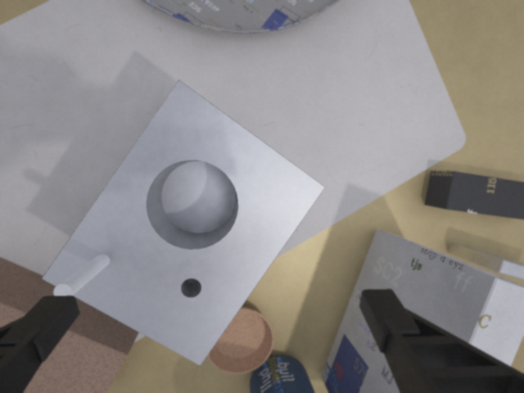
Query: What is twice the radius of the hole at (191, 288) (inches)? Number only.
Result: 0.5
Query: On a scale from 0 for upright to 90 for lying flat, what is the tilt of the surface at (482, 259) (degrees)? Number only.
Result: 0
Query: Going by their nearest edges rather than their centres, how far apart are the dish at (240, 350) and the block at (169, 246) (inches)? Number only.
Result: 0.4
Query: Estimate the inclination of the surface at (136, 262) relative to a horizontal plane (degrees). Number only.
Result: 0
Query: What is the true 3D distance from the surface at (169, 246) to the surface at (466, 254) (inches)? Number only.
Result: 9.8
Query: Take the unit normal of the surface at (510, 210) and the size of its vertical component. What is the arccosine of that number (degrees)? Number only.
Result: 0
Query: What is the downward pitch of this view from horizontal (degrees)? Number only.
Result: 80
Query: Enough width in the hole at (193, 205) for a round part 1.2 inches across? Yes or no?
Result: Yes.
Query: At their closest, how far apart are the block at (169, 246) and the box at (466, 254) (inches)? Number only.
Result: 6.4
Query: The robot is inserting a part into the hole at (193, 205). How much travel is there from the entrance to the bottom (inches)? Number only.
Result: 1.6
